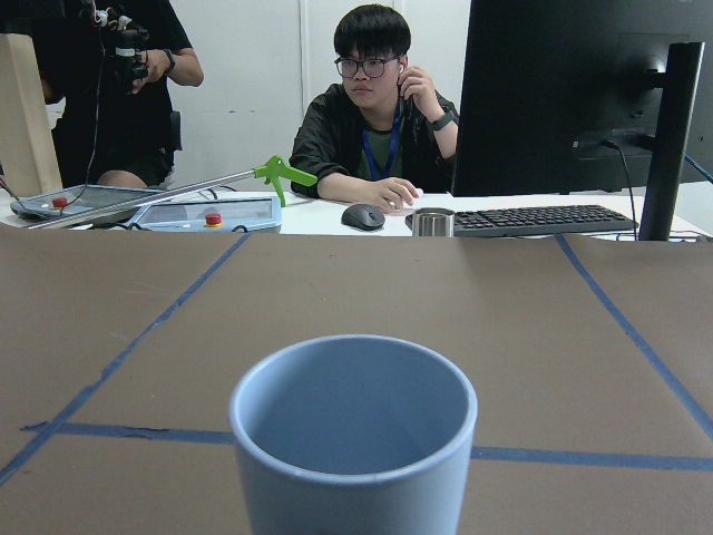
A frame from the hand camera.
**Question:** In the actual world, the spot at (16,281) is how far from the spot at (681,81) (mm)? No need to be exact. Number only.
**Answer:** 820

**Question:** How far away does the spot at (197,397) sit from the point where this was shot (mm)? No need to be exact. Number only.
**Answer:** 348

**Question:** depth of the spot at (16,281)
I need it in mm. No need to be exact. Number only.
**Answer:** 542

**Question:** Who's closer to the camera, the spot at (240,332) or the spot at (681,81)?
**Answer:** spot at (240,332)

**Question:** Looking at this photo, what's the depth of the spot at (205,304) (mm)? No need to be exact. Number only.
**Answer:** 486

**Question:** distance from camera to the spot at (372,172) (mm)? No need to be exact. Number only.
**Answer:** 1422

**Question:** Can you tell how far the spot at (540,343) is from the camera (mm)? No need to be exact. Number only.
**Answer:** 411

